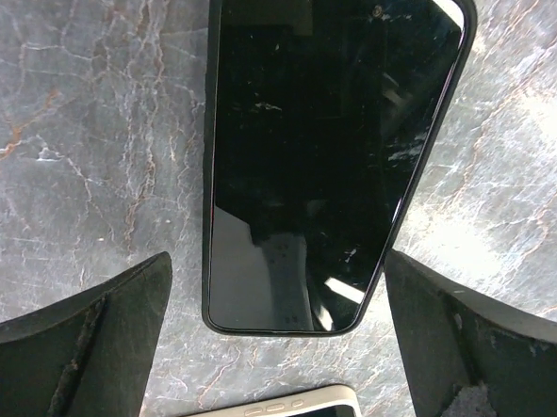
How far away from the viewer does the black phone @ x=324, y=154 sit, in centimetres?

Around 12.4cm

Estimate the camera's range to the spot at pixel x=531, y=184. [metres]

Around 0.152m

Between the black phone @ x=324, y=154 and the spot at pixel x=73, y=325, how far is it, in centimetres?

Around 8.6cm

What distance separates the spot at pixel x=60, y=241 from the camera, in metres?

Around 0.149m

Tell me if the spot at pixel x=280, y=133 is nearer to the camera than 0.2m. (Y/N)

Y

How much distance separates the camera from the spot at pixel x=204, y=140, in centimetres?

Around 12.0cm

